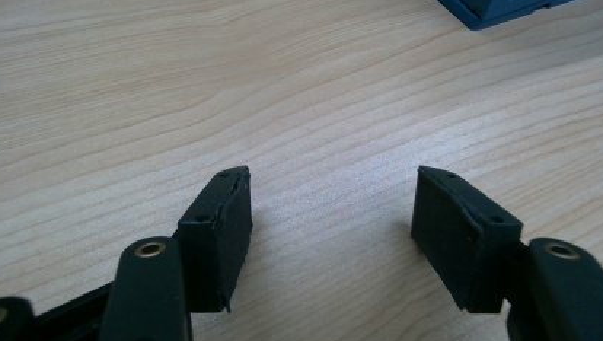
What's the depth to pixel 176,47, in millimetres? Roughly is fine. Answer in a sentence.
It's about 157 mm away.
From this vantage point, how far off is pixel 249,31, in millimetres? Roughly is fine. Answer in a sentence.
It's roughly 163 mm from the lens.
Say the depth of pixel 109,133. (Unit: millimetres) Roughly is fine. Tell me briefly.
About 130 mm from the camera.
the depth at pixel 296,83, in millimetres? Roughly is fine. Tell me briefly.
Maybe 143 mm.
